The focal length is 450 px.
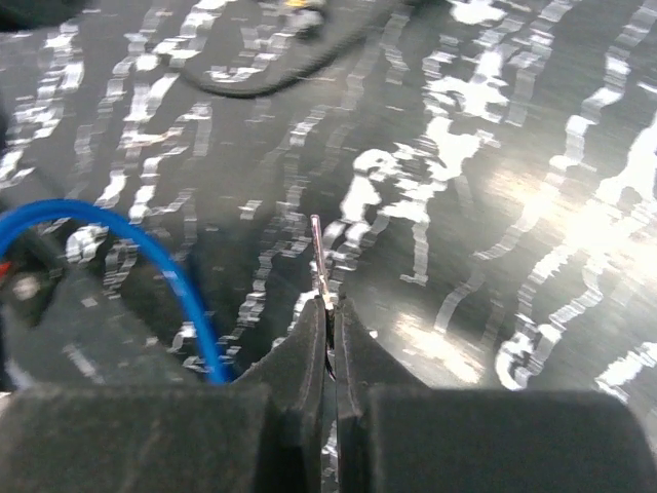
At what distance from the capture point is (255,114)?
1.081 ft

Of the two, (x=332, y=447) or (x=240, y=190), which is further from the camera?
(x=240, y=190)

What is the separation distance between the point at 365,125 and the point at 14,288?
1.213 feet

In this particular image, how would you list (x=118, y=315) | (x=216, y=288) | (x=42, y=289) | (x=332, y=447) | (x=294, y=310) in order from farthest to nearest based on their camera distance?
1. (x=42, y=289)
2. (x=118, y=315)
3. (x=216, y=288)
4. (x=294, y=310)
5. (x=332, y=447)

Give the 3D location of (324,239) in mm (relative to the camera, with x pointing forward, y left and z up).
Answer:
(306, 2, 5)

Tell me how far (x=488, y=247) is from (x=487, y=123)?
7.4 cm

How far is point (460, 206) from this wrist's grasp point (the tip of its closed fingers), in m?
0.153

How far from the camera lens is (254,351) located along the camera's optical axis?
0.325m

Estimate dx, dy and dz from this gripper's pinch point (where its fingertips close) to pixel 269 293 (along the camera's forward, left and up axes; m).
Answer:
(0.172, 0.044, -0.013)

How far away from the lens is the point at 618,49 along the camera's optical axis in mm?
241

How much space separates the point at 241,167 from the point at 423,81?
0.467ft

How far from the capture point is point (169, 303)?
355 mm

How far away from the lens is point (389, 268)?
0.944ft

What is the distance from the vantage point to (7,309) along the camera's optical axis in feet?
1.410

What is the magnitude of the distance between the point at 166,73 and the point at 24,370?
0.306m

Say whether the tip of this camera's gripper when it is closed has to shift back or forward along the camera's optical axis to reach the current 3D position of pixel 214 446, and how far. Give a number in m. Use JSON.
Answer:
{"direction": "back", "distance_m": 0.117}

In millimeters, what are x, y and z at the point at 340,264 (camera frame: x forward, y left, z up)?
(301, -8, -12)

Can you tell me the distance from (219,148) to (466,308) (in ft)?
0.702

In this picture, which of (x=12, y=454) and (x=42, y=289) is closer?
(x=12, y=454)

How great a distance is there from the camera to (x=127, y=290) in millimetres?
373

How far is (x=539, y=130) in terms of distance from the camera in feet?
0.839

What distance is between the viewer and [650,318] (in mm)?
232

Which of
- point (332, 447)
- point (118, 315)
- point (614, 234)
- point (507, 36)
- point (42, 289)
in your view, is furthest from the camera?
point (42, 289)

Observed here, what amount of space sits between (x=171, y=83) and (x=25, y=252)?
0.719 ft

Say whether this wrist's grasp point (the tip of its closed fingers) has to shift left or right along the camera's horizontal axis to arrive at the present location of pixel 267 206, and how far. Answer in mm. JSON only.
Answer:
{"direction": "left", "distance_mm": 45}

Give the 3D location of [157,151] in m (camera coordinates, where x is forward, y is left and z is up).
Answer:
(0.364, 0.139, 0.077)
